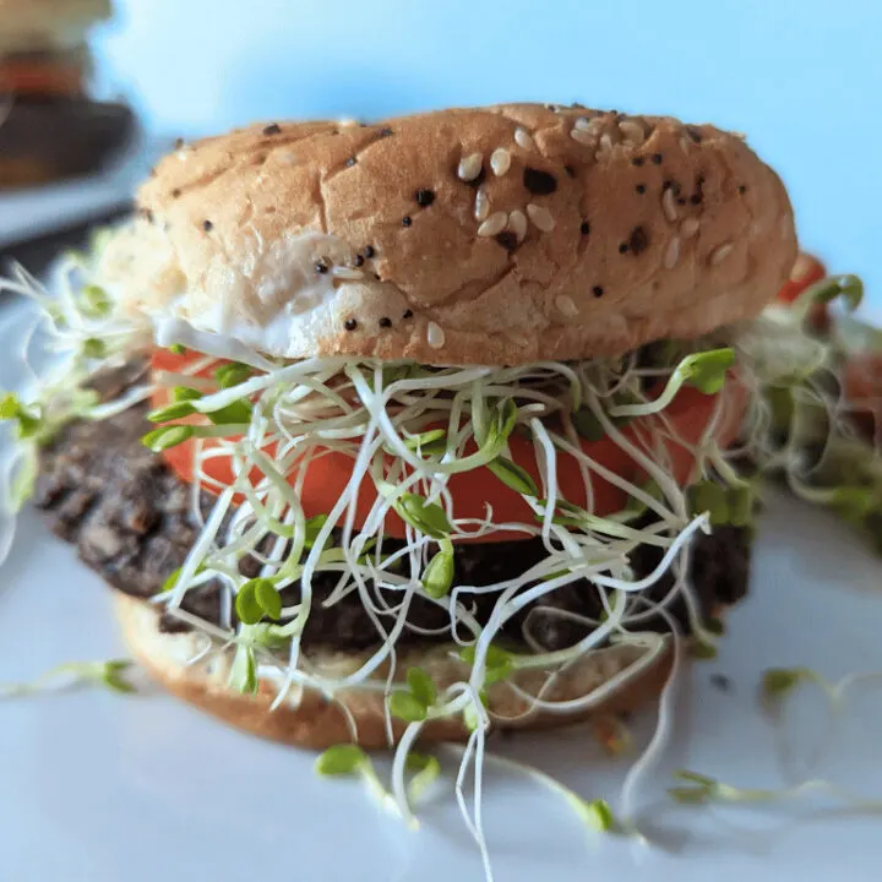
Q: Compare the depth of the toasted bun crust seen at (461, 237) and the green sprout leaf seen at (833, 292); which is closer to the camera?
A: the toasted bun crust
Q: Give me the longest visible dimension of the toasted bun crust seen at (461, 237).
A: about 9.2 cm
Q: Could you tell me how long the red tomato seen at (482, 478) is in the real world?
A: about 8.2 cm
